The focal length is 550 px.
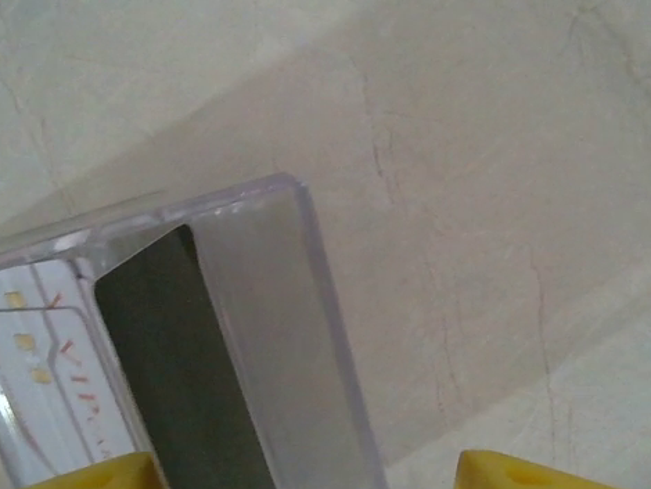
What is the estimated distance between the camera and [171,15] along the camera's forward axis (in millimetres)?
133

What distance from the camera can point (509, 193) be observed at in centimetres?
15.9

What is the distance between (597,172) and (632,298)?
0.042 m

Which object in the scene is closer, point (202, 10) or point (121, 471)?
point (121, 471)

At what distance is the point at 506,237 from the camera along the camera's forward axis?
16.1 centimetres

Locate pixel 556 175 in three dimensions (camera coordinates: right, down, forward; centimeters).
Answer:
(6.7, -2.0, 16.2)

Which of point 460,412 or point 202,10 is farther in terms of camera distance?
point 460,412

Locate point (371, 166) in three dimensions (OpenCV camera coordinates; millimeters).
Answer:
(12, -21, 149)

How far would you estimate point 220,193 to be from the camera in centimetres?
14.1

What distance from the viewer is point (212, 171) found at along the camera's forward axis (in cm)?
14.0

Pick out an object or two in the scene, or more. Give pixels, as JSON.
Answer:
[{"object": "dark card", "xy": [191, 413]}, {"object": "clear tray", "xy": [281, 240]}, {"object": "white card", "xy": [11, 344]}]

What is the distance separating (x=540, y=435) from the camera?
0.568ft

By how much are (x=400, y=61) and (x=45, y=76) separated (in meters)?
0.089

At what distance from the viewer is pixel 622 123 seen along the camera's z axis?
0.539 feet

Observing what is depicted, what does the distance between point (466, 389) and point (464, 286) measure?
32 mm

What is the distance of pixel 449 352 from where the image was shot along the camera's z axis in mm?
162

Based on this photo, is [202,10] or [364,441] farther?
[364,441]
